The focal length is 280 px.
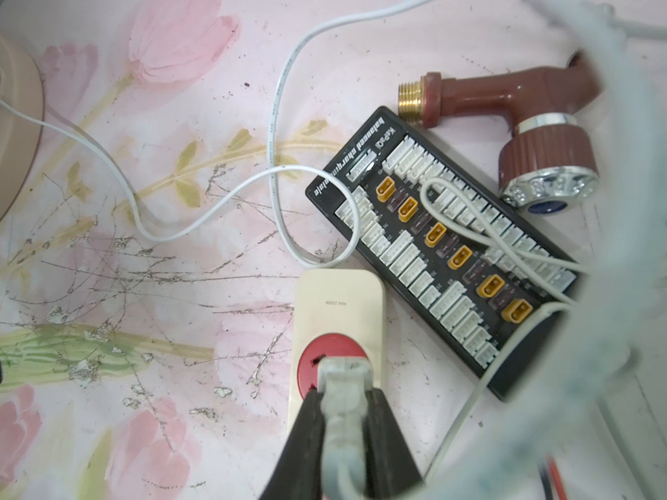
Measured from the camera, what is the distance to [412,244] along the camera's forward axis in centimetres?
14.6

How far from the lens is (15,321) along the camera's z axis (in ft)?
0.777

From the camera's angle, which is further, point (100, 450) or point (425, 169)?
point (100, 450)

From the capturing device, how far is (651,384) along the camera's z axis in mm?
127

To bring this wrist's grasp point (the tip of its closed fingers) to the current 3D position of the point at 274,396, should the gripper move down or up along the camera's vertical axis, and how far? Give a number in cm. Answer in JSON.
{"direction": "down", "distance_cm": 3.4}

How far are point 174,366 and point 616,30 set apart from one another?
32.8cm

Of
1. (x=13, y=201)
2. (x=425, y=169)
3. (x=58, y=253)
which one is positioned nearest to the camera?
(x=425, y=169)

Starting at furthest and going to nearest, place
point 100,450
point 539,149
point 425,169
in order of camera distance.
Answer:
point 100,450
point 425,169
point 539,149

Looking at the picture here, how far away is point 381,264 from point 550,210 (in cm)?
8.5

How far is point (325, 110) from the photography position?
19.1cm

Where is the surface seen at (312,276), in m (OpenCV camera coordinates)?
(-0.011, 0.013, 0.147)

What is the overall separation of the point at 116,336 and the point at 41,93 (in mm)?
234

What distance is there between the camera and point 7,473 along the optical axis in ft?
0.708

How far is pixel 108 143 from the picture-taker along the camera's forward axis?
0.786ft

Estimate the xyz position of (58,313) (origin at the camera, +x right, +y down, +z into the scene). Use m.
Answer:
(-0.216, 0.046, 0.226)

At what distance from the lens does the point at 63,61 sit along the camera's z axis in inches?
10.66

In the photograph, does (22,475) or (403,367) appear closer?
(403,367)

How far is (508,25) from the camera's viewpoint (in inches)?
6.55

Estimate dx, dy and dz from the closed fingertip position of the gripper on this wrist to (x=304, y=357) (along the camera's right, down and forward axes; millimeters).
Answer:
(-18, 1, 44)

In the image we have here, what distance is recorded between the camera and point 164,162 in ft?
0.724

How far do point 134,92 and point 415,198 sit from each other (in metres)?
0.253

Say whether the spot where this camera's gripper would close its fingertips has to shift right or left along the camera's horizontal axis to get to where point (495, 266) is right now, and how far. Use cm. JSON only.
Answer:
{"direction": "right", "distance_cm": 7.6}

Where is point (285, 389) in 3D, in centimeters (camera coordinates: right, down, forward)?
(-2.9, 7.8, 17.1)

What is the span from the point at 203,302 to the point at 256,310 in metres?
0.040

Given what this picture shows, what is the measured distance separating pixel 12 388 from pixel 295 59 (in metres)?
0.321

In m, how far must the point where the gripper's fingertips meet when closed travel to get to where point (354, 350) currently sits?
0.039

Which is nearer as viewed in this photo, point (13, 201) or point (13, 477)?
point (13, 477)
